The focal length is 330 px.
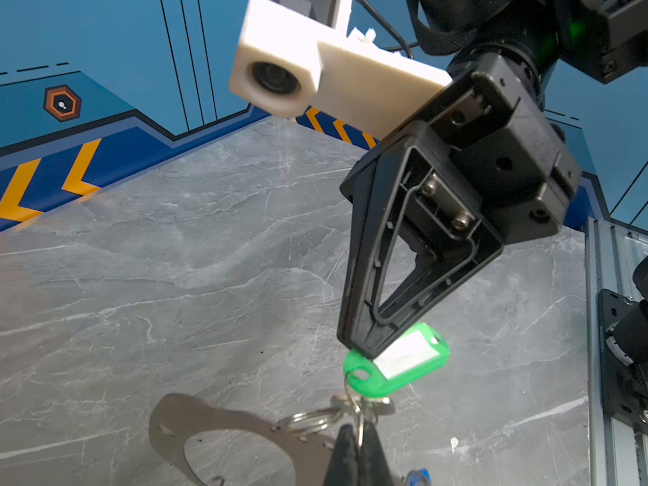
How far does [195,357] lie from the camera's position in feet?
1.148

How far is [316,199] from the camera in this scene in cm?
57.3

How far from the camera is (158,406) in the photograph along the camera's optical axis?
313 mm

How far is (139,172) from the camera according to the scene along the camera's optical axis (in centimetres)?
61.6

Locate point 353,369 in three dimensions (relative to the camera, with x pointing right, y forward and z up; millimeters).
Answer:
(12, 129, -47)

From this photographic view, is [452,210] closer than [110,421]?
Yes

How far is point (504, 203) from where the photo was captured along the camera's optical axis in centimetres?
13.2

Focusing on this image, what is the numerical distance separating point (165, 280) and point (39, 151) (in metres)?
0.269

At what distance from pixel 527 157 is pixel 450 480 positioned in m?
0.276

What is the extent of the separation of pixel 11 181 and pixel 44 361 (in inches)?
10.97

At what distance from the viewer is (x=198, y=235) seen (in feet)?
1.601

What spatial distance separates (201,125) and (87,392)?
0.523m

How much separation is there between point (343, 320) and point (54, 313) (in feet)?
1.267

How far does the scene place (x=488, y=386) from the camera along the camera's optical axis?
0.336 m

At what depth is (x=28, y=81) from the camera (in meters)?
0.468

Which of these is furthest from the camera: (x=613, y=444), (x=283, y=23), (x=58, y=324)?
(x=58, y=324)

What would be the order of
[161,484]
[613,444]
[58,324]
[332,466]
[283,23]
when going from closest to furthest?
[332,466] < [283,23] < [161,484] < [613,444] < [58,324]

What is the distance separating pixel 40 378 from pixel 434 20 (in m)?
0.421

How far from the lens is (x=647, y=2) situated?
13.1 cm

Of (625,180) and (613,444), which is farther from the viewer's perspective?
(625,180)

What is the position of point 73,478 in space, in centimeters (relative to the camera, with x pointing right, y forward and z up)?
(-19.2, 27.2, -17.2)

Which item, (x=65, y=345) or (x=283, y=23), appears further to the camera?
(x=65, y=345)

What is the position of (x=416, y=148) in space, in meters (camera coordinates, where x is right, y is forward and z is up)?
(0.037, 0.129, 0.035)
